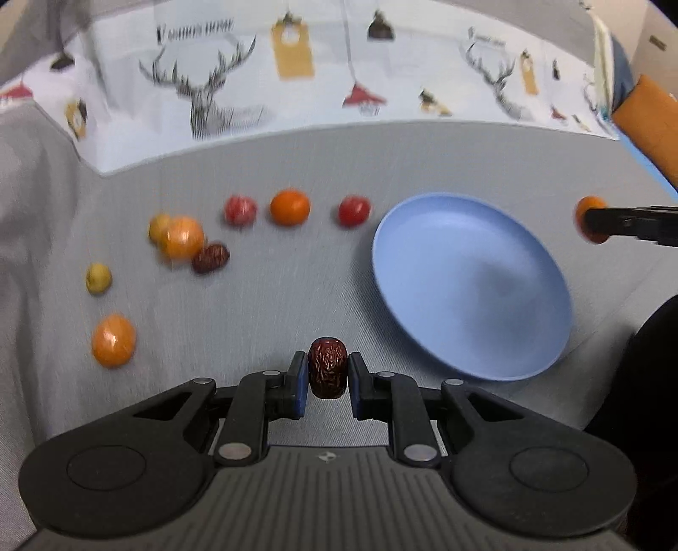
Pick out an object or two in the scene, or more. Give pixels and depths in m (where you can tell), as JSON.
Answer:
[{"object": "orange box", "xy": [648, 123]}, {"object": "small green fruit", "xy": [98, 279], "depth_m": 0.222}, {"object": "blue plate", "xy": [487, 322], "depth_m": 0.244}, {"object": "wrinkled dark red date", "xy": [327, 365], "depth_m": 0.137}]

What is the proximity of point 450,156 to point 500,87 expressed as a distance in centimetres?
38.3

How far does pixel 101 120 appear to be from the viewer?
1.123 feet

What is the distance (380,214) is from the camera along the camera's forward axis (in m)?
0.316

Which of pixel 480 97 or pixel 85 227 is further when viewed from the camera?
pixel 480 97

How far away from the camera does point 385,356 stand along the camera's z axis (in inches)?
8.84

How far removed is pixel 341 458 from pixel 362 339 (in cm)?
17.4

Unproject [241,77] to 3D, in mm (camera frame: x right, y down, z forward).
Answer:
(-138, -325, 407)

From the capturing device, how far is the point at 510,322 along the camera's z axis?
9.65 inches

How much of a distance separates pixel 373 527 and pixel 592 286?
0.394 metres

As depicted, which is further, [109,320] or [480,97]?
[480,97]

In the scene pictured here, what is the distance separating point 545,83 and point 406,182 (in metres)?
0.708

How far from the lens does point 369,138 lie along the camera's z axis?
40.8cm

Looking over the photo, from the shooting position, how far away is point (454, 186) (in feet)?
1.182

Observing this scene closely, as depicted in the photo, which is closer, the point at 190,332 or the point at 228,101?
the point at 190,332

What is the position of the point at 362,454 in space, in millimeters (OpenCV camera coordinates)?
(7, 36, 60)

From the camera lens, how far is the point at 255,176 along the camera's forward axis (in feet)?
1.113

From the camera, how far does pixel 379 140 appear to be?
0.408 metres
